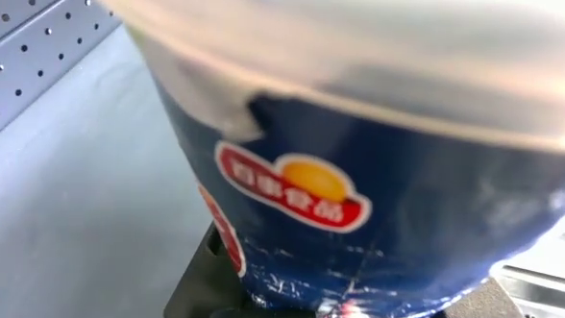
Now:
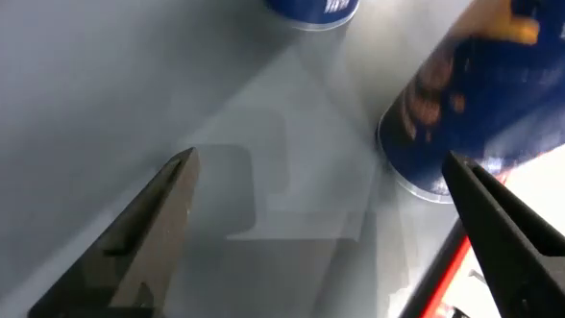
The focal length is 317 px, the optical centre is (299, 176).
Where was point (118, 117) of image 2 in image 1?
out of view
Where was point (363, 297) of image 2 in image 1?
out of view
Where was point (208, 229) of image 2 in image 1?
out of view
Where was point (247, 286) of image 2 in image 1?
out of view
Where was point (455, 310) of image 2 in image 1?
out of view
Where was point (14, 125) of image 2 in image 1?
out of view
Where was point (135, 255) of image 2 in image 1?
on the gripper
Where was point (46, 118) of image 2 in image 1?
out of view
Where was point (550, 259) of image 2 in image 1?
on the gripper
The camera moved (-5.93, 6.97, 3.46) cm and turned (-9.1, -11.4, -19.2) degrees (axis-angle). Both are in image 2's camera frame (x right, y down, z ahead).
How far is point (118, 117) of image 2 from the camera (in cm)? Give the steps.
Same point in image 1: out of view, so can't triangulate
Depth by eye ≈ 15.7 cm
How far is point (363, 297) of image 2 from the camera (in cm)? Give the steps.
Same point in image 1: out of view, so can't triangulate
Depth by eye ≈ 13.6 cm
